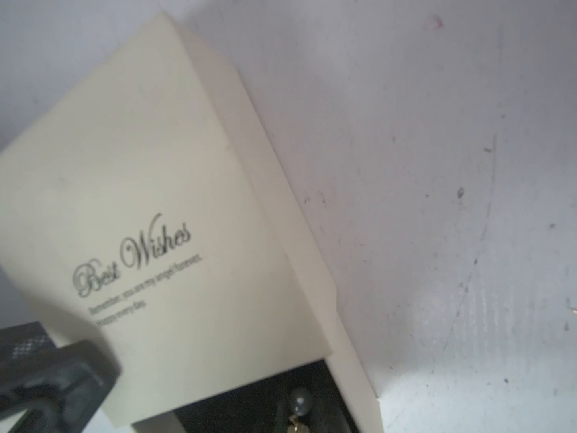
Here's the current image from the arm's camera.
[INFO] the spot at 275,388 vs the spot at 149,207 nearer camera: The spot at 149,207
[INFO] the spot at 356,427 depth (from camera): 77 mm
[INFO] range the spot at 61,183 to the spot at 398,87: 98 mm
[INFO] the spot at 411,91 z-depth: 83 mm
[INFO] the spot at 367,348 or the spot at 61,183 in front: The spot at 61,183
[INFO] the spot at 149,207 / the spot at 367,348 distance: 90 mm
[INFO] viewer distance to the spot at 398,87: 83 mm
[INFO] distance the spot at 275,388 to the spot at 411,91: 96 mm
